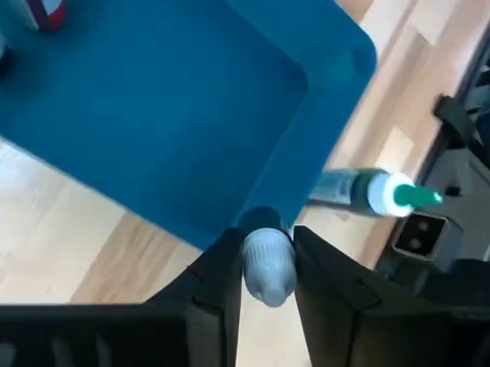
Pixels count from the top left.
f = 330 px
If the photo were rotated 180 degrees, which side of the small bottle near (375, 193) would the white cap near (268, 251) be on, right or left?
right
If we want the white cap near (268, 251) and the small bottle near (375, 193) less likely to touch, which way should the white cap near (268, 251) be nudged sideways in the picture, right or left?
left
Suppose someone insists the small bottle near (375, 193) is not closer to the camera than the white cap near (268, 251). Are they right or wrong?
right
